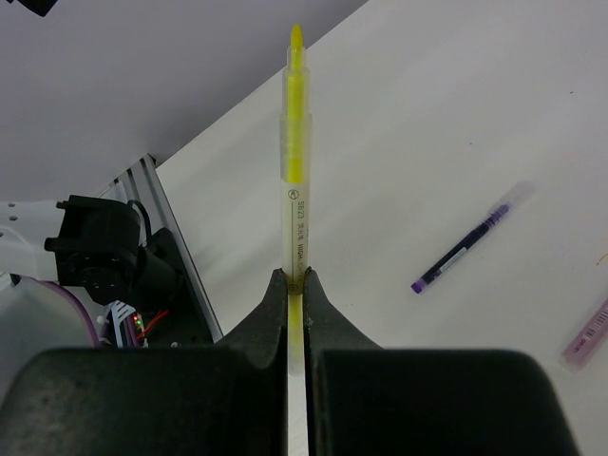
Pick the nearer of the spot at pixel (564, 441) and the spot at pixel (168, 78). spot at pixel (564, 441)
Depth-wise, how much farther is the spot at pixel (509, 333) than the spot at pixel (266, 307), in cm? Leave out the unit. 17
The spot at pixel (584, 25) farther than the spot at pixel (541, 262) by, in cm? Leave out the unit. 11
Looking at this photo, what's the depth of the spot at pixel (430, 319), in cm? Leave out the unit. 31
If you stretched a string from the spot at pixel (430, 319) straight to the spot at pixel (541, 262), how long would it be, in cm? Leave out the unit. 10
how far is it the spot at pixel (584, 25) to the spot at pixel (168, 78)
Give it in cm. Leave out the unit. 57
